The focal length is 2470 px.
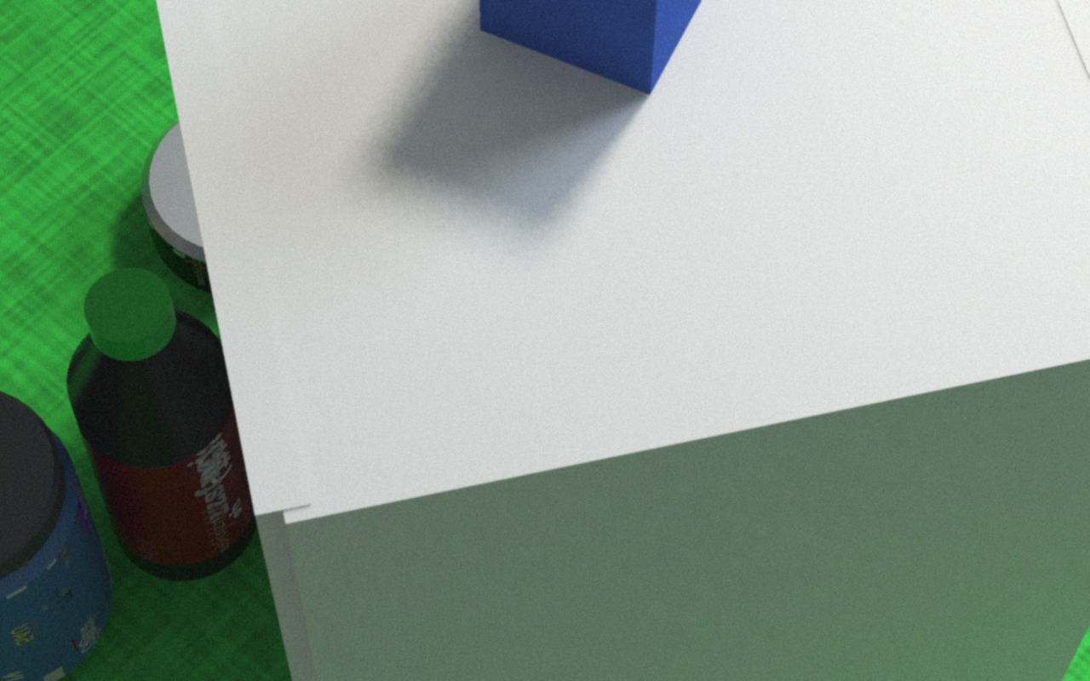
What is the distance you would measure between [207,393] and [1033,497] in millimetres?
332

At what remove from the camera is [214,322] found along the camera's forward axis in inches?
40.88

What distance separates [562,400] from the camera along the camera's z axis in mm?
596

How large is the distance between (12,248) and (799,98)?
0.51 metres

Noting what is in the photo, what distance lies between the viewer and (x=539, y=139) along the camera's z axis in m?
0.63

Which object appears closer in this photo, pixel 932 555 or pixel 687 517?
pixel 687 517

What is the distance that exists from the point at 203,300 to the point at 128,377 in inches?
7.25

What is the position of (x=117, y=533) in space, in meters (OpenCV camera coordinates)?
(-0.167, 0.076, 0.967)

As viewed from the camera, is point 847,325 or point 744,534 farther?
point 744,534

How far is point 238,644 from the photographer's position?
966 millimetres

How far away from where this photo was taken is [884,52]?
2.125 feet

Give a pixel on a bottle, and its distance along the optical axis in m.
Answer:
(160,429), 0.876 m

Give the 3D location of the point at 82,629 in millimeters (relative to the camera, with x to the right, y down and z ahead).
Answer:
(-176, 110, 940)

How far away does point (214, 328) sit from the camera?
1.04 m

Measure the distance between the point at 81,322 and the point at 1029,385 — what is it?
0.53 m

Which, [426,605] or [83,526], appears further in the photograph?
[83,526]

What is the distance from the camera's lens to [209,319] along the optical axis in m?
1.04

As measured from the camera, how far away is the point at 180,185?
1030mm
